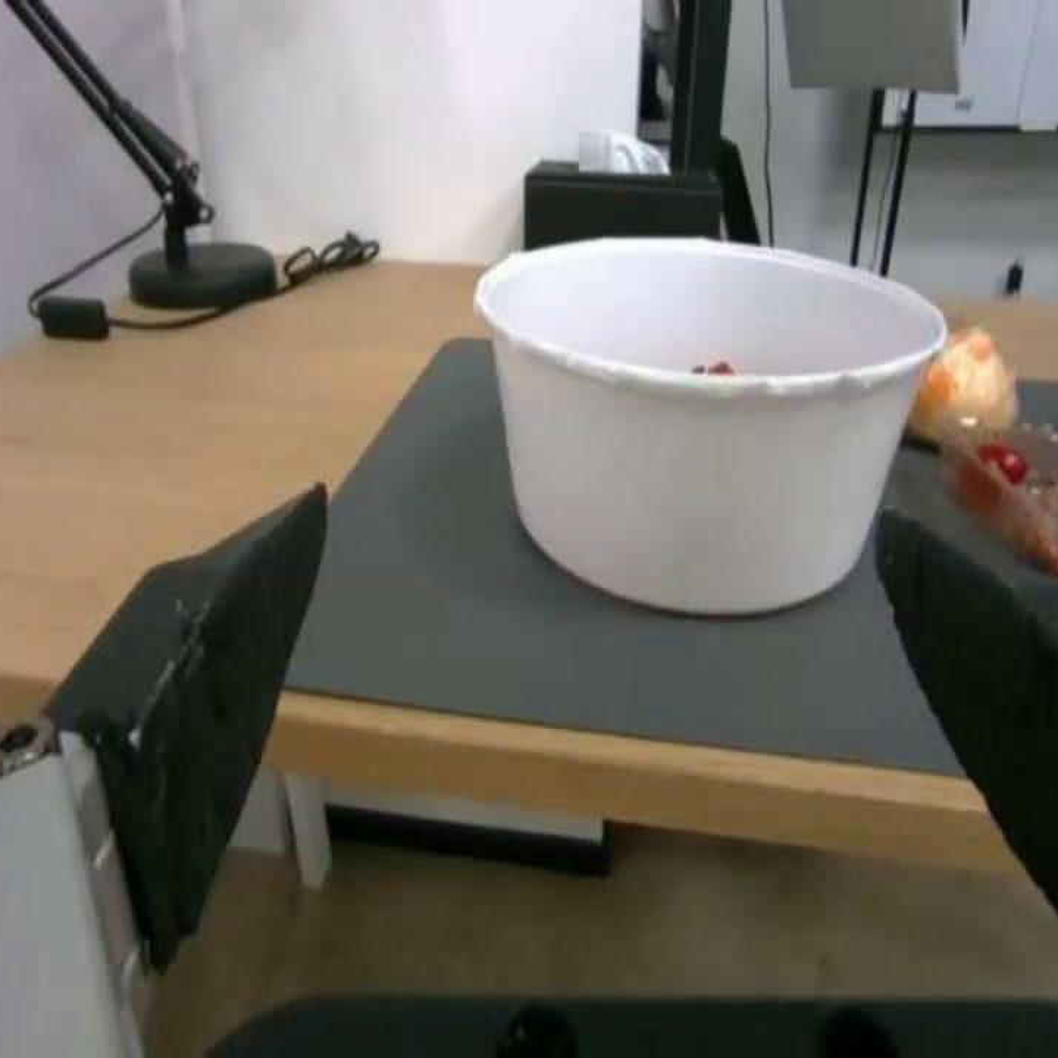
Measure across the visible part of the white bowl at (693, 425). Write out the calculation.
Physical span ≈ 17.9 cm
Endpoints: (502, 400), (894, 452)
Span in the image = √((894 − 502)² + (452 − 400)²) = 395 px
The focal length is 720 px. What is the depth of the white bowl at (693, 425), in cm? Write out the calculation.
Depth = focal length × physical span ÷ span in the image = 720 × 17.9 ÷ 395 = 32.6 cm
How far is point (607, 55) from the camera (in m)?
0.79
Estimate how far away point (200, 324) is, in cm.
67.7
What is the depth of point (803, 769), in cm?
27.1
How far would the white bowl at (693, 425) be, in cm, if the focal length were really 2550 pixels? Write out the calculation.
Depth = focal length × physical span ÷ span in the image = 2550 × 17.9 ÷ 395 = 115.6 cm
